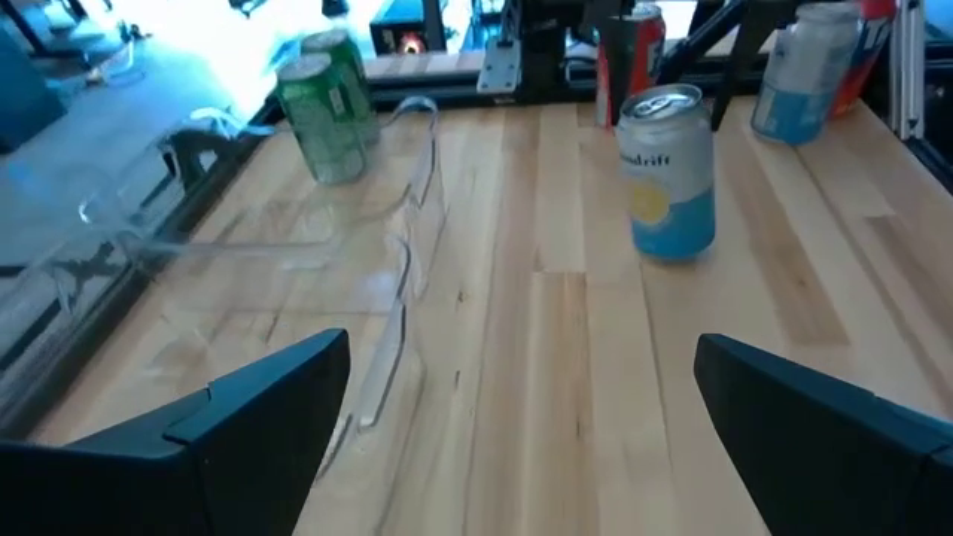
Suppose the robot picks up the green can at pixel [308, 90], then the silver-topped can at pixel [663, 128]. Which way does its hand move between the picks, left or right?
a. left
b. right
b

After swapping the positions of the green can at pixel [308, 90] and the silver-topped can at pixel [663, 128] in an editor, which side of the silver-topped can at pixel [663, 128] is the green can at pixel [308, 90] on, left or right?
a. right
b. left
a

